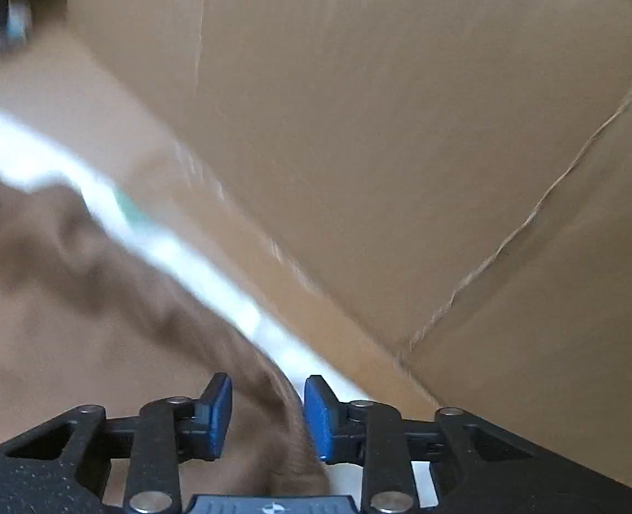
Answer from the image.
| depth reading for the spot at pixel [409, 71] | 15.5 cm |
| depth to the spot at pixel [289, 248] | 24.9 cm |
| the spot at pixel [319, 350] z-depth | 20.5 cm |
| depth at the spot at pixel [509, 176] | 14.2 cm |
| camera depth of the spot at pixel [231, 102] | 25.1 cm |
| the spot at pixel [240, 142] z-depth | 26.0 cm |
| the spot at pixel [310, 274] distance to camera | 24.2 cm |
